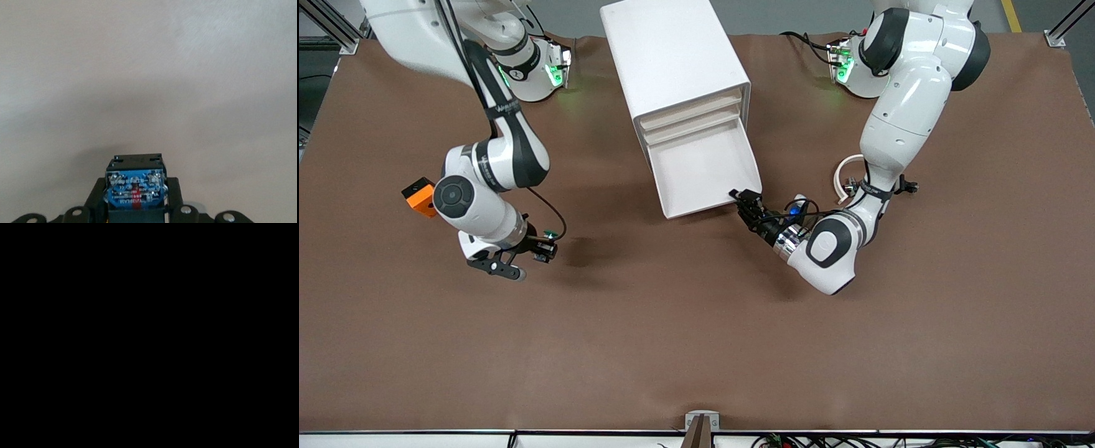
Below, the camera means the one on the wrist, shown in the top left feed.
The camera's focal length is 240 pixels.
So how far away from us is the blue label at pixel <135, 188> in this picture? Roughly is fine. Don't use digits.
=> Five inches
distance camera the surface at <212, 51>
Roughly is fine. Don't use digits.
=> Nine inches
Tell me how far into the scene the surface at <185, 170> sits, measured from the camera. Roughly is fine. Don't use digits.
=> Ten inches
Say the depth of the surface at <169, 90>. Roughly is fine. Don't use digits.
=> Nine inches
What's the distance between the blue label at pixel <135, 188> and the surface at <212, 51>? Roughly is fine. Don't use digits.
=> Six inches
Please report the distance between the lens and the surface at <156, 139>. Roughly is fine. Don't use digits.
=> Ten inches
